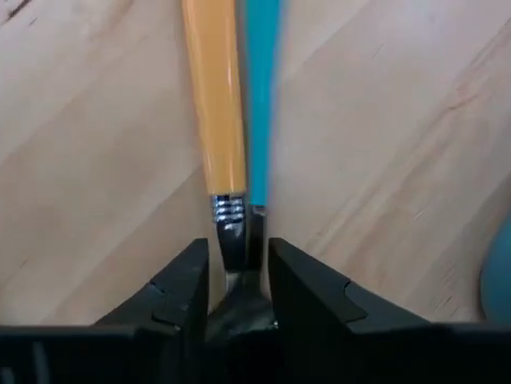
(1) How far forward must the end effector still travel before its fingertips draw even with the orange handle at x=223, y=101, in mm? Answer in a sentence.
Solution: In the gripper's forward direction, the gap from the tips to the orange handle at x=223, y=101 measures 11 mm.
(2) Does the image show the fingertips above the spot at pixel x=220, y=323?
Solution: Yes.
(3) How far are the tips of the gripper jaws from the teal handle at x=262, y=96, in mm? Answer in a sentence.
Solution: The distance separating the teal handle at x=262, y=96 from the fingertips is 51 mm.
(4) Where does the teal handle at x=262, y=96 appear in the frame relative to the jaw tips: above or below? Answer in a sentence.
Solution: The teal handle at x=262, y=96 appears above the jaw tips in the frame.
